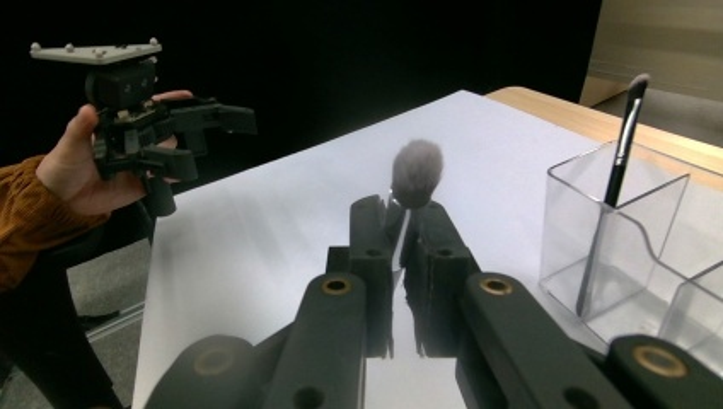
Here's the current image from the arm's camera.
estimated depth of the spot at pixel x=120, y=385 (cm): 110.9
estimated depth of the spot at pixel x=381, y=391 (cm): 23.9
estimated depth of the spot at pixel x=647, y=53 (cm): 128.4
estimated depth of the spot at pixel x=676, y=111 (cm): 158.7
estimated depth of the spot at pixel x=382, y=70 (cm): 89.9
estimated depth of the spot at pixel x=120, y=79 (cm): 30.2
